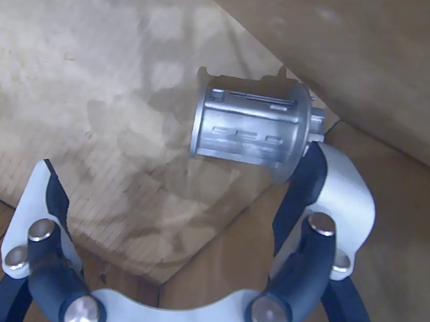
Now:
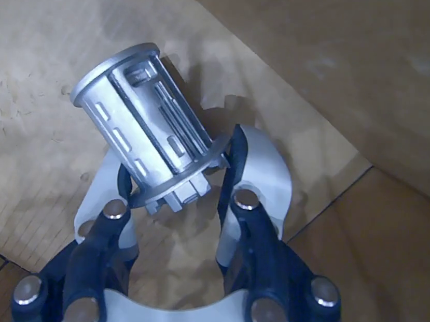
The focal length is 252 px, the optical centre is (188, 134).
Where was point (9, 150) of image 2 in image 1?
[20, 112]
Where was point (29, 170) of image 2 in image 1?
[39, 129]
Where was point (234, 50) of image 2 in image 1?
[216, 16]
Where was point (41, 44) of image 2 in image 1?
[45, 14]
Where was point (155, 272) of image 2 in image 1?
[154, 218]
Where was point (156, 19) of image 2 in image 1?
out of view
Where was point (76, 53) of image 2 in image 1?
[76, 21]
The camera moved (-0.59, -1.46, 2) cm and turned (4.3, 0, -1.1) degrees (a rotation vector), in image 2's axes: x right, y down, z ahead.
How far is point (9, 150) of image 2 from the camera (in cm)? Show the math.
Same point in image 1: (20, 112)
Lens distortion: small
Corrected for the turn = (20, 112) rotated by (-4.3, 0, 1.1) degrees = (21, 128)
Shift in y = 128 - 150 = -22 px
Pixels from centre = 128 - 134 = -6 px
Depth = (focal length × move down - pixels from centre × move ahead) / shift = (252 × (-1.46) - (-6) × 2) / (-22) = (-367.92 - (-12)) / (-22) = -355.92 / (-22) = 16.2 cm
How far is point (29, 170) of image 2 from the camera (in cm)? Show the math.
Same point in image 1: (39, 129)
Lens distortion: small
Corrected for the turn = (39, 129) rotated by (-4.3, 0, 1.1) degrees = (39, 145)
Shift in y = 145 - 170 = -25 px
Pixels from centre = 145 - 134 = 11 px
Depth = (focal length × move down - pixels from centre × move ahead) / shift = (252 × (-1.46) - 11 × 2) / (-25) = (-367.92 - 22) / (-25) = -389.92 / (-25) = 15.6 cm
